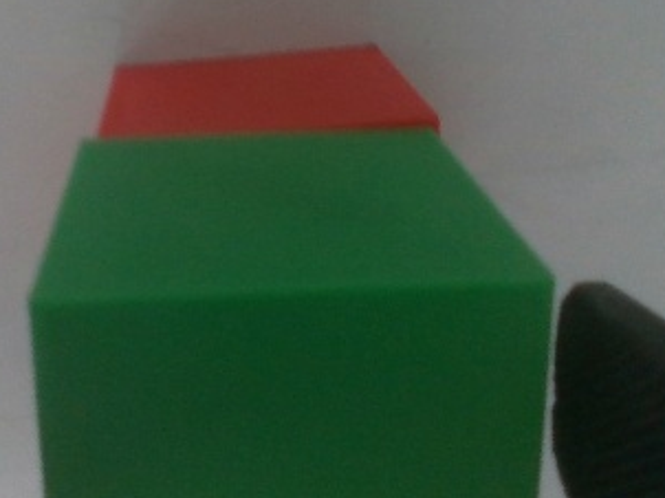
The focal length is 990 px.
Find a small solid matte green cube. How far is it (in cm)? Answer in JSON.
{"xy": [291, 302], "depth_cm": 10.4}
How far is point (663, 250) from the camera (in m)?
0.195
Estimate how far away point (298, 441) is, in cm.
10.7
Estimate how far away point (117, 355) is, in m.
0.104
